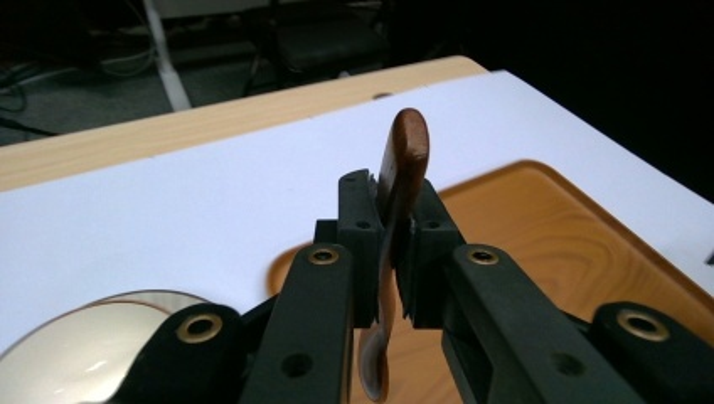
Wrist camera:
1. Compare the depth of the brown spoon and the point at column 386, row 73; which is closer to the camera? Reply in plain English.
Of the point at column 386, row 73 and the brown spoon, the one nearer the lens is the brown spoon.
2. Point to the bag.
I can't find the bag in this picture.
